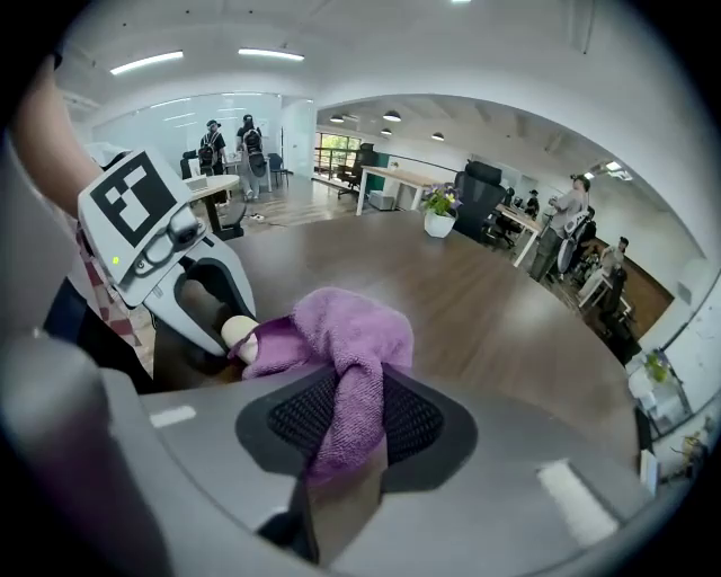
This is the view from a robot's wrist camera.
> Let me check the distance from the fan at (239, 334) to the cloth at (349, 338).
About 0.12 meters, straight-line.
> Point (242, 314) from point (493, 172), distance?
Straight line: 1.99 meters.
> Estimate the distance between the camera and the cloth at (349, 338).
Roughly 0.10 meters from the viewpoint.
> How far is the fan at (239, 334) from me, looking through this camera?
0.14 meters, roughly.
